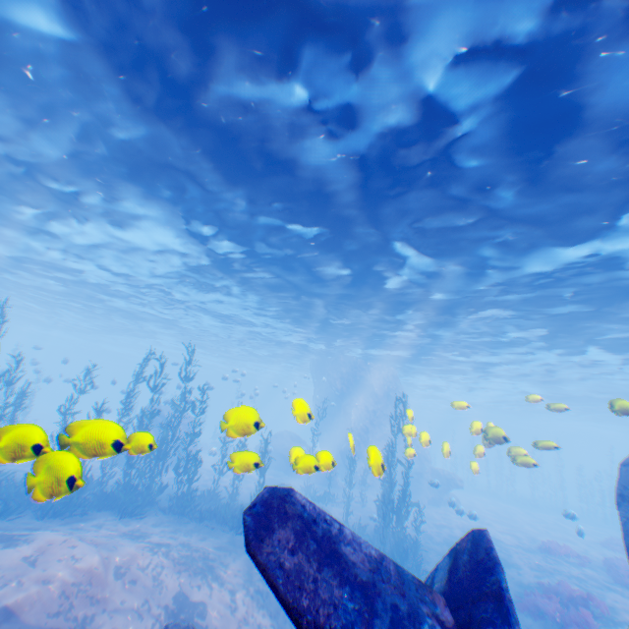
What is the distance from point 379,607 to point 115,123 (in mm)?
12633

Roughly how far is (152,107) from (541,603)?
23130mm

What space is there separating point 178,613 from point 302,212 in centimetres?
1332

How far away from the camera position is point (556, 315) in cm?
1692

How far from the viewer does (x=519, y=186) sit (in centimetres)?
924

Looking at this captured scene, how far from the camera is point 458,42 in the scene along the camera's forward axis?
20.4ft

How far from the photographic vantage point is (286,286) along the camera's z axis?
19.2 metres

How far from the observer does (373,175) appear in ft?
32.0

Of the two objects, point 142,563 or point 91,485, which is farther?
point 91,485

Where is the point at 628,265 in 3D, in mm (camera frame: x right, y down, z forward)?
(11888, -1842, 11906)

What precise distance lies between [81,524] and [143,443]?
488 inches

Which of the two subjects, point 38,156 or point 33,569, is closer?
point 33,569

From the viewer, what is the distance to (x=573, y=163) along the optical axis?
8273 millimetres

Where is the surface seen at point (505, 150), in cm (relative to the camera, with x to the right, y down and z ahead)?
(501, -429, 824)

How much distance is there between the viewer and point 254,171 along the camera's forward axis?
10.4 metres

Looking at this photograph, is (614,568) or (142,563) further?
(614,568)

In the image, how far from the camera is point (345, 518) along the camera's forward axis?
19.2m

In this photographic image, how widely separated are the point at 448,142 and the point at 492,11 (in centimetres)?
278

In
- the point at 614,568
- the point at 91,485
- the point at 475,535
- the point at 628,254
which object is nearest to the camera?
the point at 475,535

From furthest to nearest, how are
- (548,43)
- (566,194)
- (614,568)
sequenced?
(614,568)
(566,194)
(548,43)

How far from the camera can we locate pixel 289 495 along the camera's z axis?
143 inches

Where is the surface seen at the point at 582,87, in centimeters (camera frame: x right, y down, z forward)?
(561, -475, 659)

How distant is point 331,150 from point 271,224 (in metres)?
4.76
